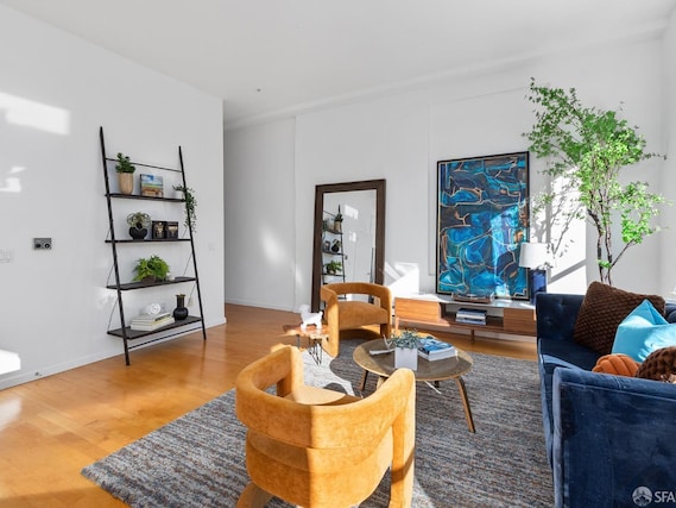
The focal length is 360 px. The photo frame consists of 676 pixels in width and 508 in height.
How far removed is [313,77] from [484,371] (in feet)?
12.6

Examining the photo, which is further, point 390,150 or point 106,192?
point 390,150

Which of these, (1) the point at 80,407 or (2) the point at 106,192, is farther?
(2) the point at 106,192

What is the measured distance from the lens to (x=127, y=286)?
363 centimetres

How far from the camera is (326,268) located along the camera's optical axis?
537cm

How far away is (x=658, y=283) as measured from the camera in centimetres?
358

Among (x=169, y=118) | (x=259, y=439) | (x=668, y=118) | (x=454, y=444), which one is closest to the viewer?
(x=259, y=439)

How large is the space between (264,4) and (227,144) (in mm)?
3674

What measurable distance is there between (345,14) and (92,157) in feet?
9.17

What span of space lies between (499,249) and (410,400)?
3147 millimetres

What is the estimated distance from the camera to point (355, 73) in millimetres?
4374

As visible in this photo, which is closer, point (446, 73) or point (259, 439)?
point (259, 439)

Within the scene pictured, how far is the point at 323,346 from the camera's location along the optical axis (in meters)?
3.52

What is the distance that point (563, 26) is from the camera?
11.3 feet

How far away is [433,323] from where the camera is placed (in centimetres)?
415

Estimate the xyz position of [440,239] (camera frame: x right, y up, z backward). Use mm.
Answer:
(1275, 179, -4544)

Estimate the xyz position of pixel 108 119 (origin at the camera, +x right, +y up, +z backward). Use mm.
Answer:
(-2374, 1389, -3702)

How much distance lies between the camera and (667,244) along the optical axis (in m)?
3.41

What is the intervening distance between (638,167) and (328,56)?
3365mm

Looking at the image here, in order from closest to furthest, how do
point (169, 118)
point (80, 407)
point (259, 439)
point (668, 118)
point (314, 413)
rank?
point (314, 413) → point (259, 439) → point (80, 407) → point (668, 118) → point (169, 118)

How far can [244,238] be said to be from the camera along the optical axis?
6.30 meters

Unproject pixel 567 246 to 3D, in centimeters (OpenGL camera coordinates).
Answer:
(247, 8, -393)

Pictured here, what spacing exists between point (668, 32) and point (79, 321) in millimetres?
6162
